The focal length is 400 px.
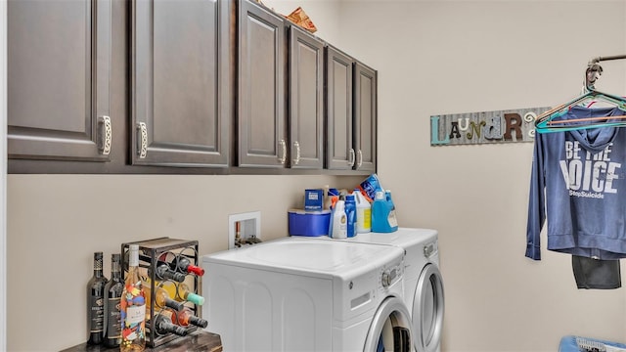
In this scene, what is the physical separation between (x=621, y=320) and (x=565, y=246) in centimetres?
81

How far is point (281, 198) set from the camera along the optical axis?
95.2 inches

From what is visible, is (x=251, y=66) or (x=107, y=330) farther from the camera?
(x=251, y=66)

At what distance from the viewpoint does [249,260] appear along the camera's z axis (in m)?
1.68

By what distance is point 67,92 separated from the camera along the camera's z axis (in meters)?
0.96

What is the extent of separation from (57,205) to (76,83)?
478mm

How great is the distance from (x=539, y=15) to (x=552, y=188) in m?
1.20

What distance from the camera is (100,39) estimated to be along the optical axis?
1.03m

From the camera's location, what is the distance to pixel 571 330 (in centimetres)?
239

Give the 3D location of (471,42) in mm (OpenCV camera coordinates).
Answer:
(1064, -894, 2668)

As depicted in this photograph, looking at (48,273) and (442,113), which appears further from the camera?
(442,113)

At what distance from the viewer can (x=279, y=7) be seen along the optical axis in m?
2.38

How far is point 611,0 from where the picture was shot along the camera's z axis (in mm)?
2262

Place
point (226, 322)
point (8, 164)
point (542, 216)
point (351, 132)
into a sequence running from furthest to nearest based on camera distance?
point (351, 132)
point (542, 216)
point (226, 322)
point (8, 164)

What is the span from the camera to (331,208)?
2.45 metres

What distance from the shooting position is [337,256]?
1.83 m

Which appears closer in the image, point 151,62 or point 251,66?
point 151,62

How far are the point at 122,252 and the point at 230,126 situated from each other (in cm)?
59

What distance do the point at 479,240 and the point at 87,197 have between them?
2.30m

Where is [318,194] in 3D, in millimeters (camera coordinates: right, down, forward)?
(33, 111, 2436)

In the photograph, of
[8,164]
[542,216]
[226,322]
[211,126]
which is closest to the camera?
[8,164]

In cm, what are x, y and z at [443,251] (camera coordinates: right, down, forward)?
(90, 52, 276)

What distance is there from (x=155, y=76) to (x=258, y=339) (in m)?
1.06
